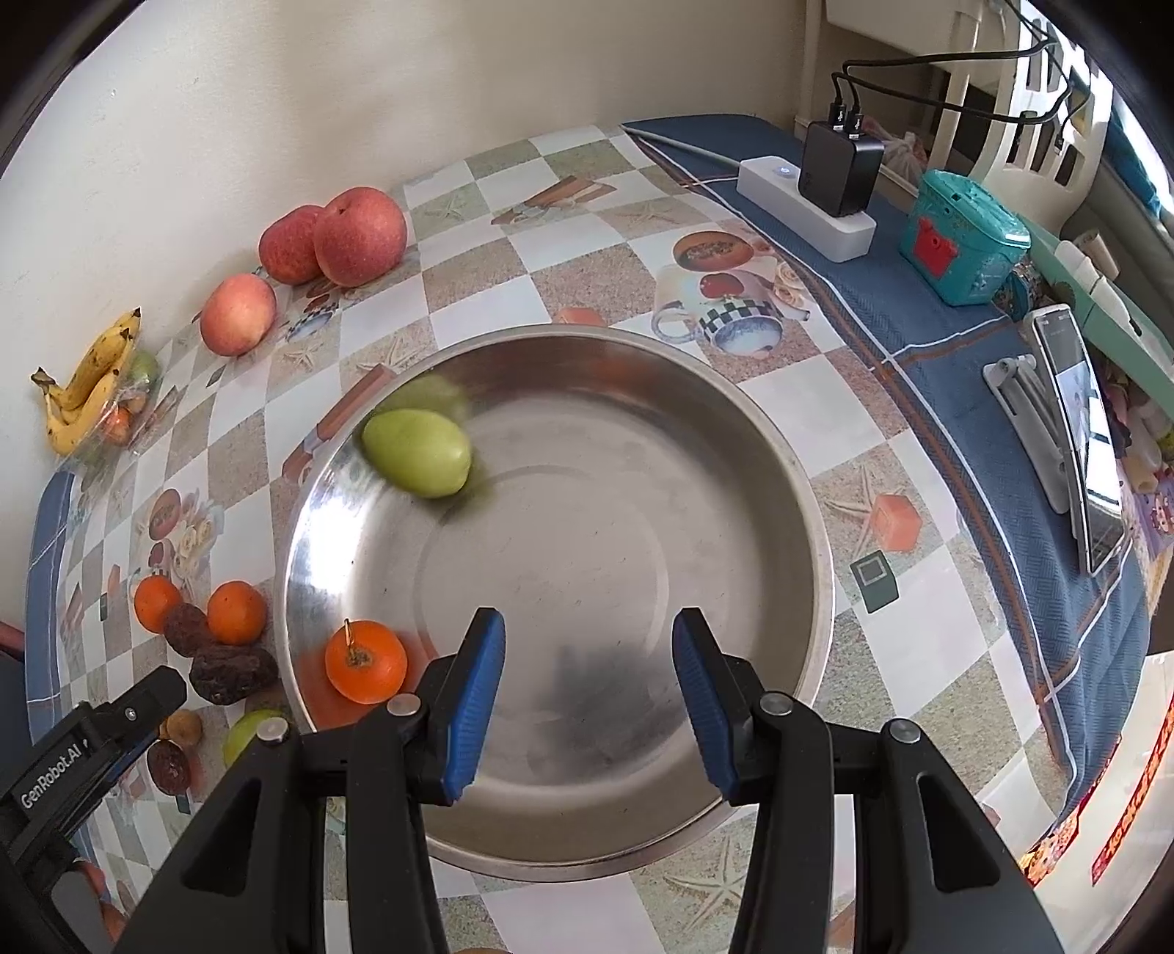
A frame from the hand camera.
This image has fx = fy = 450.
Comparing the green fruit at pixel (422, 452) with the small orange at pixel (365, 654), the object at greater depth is the green fruit.
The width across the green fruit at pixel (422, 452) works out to 1.5 inches.
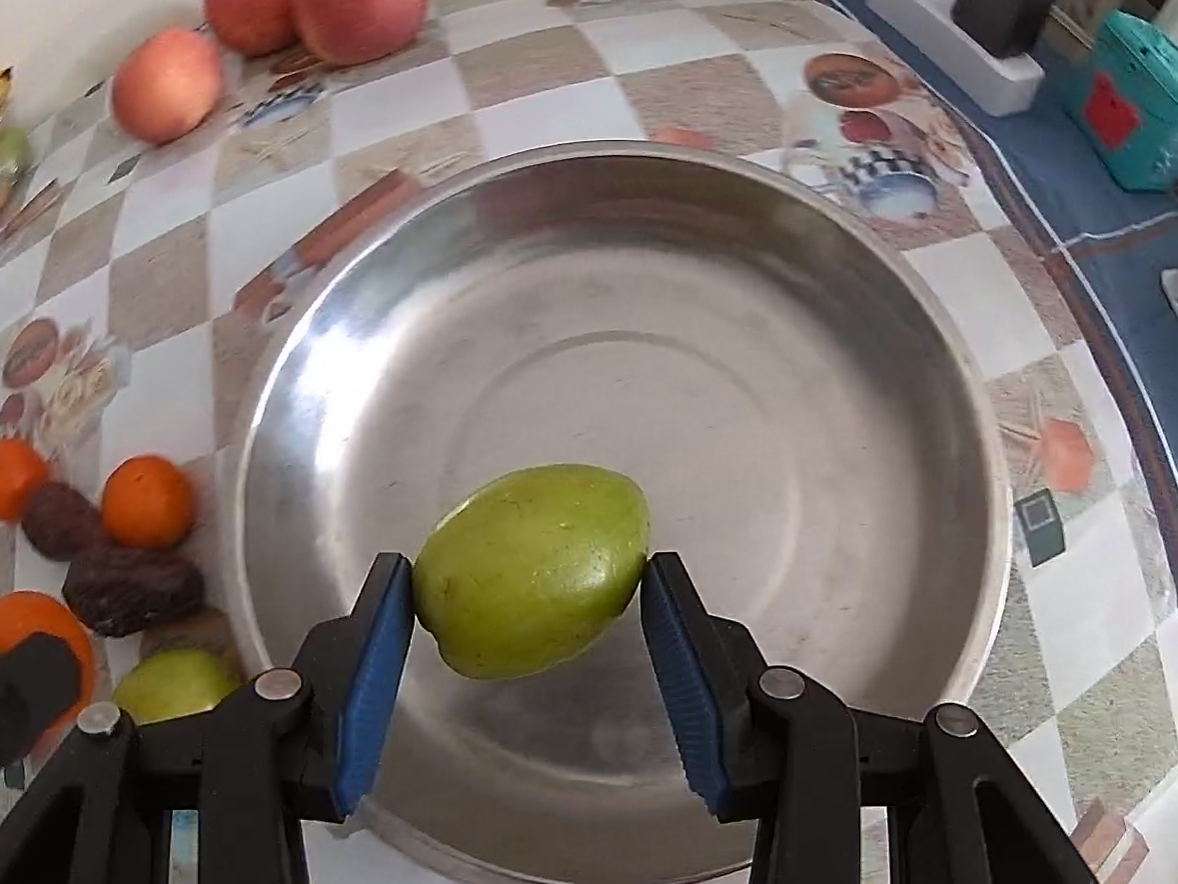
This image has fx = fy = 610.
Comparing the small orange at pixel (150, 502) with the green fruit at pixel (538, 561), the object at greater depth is the small orange.
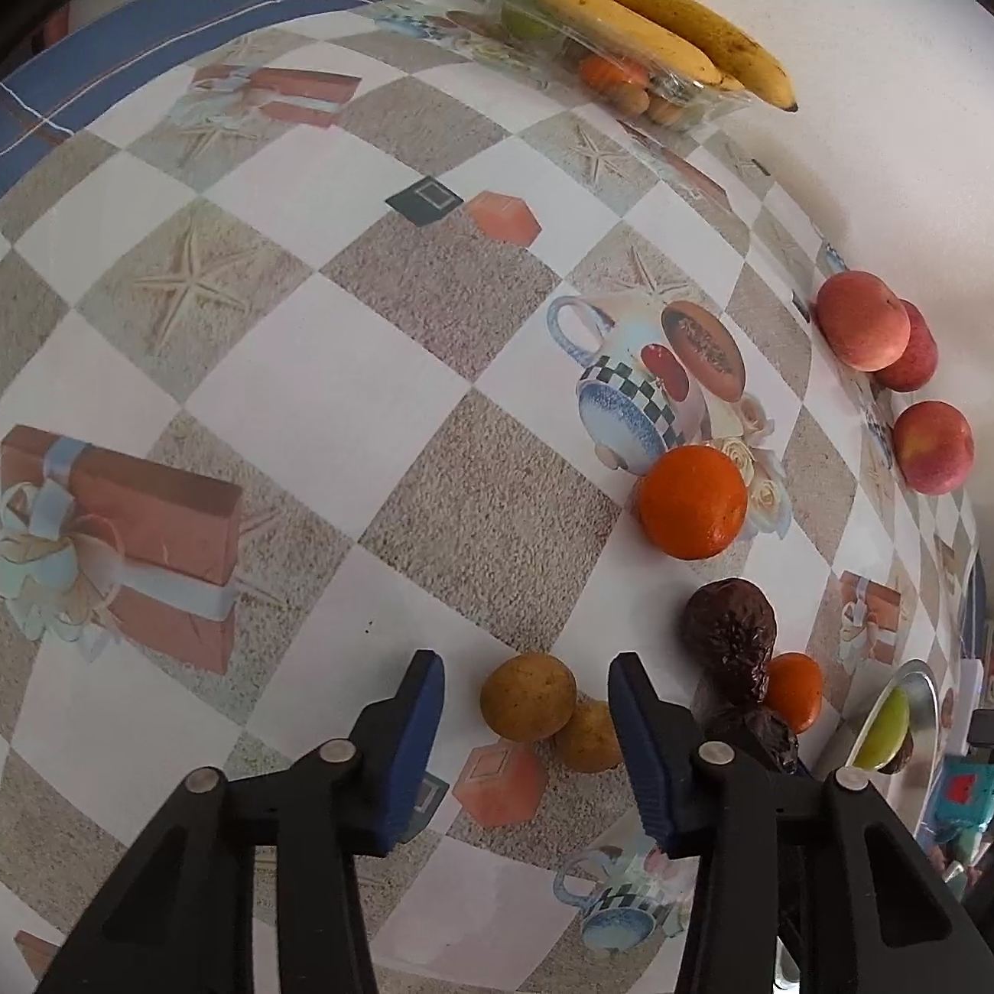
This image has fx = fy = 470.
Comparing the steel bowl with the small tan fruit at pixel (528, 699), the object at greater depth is the steel bowl.
